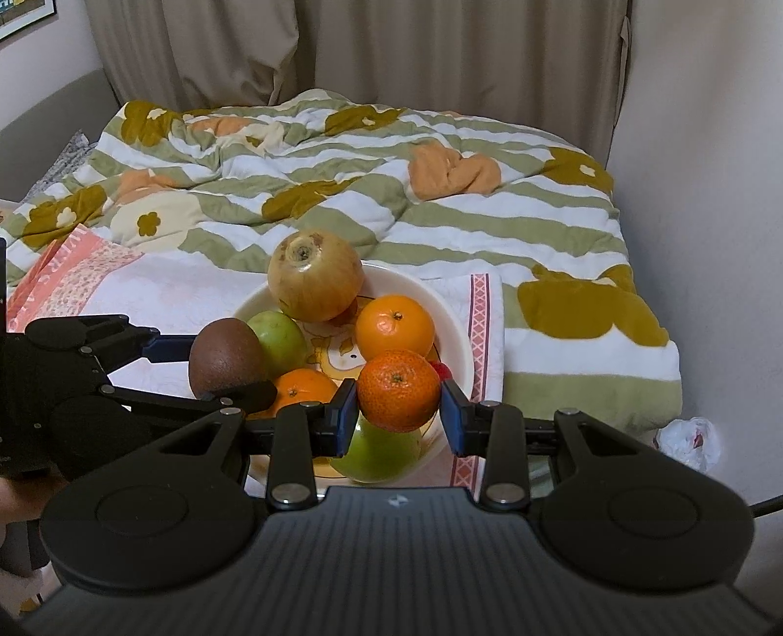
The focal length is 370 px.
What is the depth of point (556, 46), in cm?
92.1
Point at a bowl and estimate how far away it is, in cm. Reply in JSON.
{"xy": [335, 354], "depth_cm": 29.0}
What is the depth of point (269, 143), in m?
0.946
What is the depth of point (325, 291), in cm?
25.4
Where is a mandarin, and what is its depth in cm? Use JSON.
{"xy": [398, 387], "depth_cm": 12.6}
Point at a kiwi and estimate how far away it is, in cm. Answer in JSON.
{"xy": [226, 354], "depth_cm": 21.5}
